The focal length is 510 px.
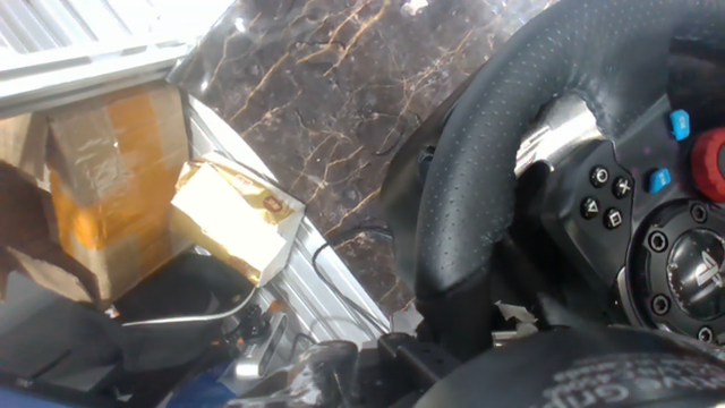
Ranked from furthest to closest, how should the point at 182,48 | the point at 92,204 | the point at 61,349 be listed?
the point at 61,349, the point at 182,48, the point at 92,204

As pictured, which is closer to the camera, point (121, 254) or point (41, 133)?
point (41, 133)

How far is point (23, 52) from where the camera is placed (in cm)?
59.6

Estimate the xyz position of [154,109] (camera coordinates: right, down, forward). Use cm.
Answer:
(-20.5, -9.3, 49.0)

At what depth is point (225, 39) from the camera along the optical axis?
477mm

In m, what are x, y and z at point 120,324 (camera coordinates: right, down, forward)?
(-0.229, 0.108, 0.474)

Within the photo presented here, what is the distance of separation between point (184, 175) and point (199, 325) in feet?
0.49

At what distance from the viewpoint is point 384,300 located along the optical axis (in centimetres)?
53.8

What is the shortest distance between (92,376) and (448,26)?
492mm

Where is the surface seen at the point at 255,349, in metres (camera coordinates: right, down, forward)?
(-0.117, 0.145, 0.525)

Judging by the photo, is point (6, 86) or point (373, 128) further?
point (373, 128)

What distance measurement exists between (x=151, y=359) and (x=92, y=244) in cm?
13.1

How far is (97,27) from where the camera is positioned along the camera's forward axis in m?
0.54

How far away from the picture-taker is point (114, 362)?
516 millimetres

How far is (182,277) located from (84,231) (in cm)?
13.4

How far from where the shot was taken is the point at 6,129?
0.42 metres

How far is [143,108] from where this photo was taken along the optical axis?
476mm

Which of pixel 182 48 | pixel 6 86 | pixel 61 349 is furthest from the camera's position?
pixel 61 349

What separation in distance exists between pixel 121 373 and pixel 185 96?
0.968 feet

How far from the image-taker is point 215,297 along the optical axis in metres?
0.57

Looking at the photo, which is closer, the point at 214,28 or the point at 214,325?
the point at 214,28

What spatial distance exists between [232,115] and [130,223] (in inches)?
5.65

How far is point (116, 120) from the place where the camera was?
45.2cm
